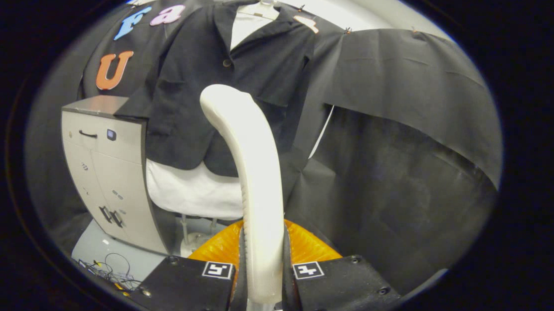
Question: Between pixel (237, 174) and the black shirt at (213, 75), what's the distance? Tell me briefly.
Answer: I'd say 0.300m.

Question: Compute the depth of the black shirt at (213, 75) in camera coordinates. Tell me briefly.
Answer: About 0.313m from the camera.

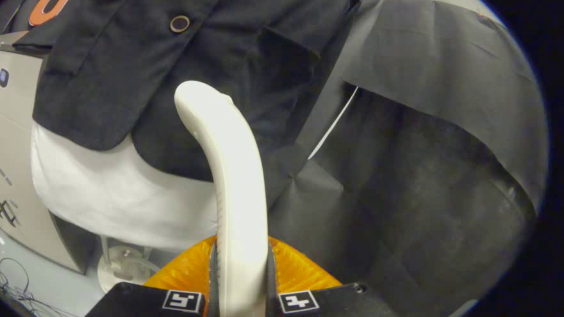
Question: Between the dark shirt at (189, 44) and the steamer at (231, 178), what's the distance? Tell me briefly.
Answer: I'd say 0.180m.

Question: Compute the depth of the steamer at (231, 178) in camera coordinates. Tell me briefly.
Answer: About 0.120m from the camera.

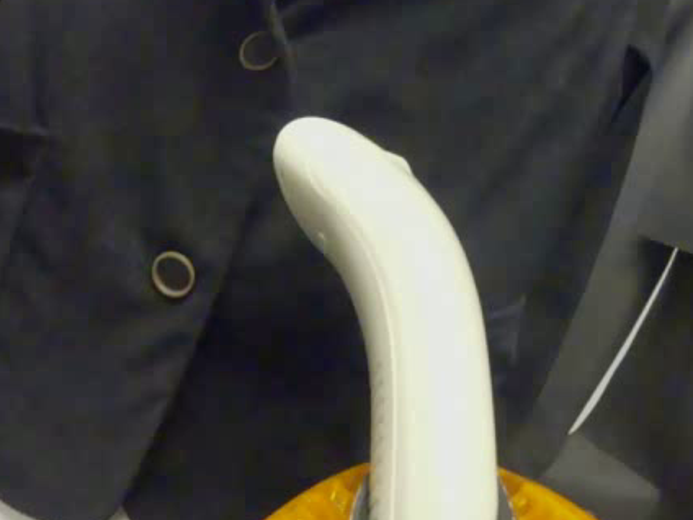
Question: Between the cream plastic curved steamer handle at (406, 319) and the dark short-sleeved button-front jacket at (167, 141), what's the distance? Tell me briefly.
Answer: I'd say 0.165m.

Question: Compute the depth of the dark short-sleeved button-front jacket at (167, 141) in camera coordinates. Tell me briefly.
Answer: About 0.230m from the camera.

